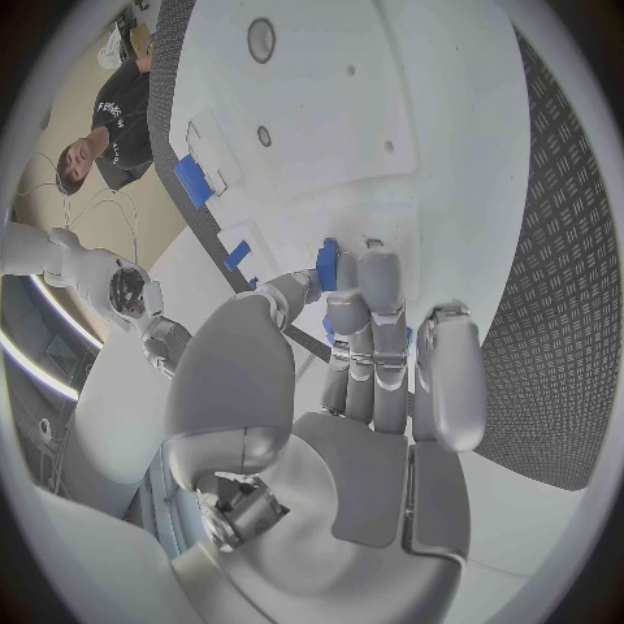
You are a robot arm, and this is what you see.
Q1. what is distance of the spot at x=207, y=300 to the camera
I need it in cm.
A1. approximately 116.5 centimeters

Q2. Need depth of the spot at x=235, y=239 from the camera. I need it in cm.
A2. approximately 23.7 centimeters

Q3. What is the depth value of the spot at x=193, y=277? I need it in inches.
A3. approximately 42.2 inches

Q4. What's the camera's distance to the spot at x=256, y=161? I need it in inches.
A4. approximately 4.8 inches

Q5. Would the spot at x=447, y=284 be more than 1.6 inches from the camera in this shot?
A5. yes

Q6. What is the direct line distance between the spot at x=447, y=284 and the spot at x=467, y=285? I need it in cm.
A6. approximately 1.2 centimeters

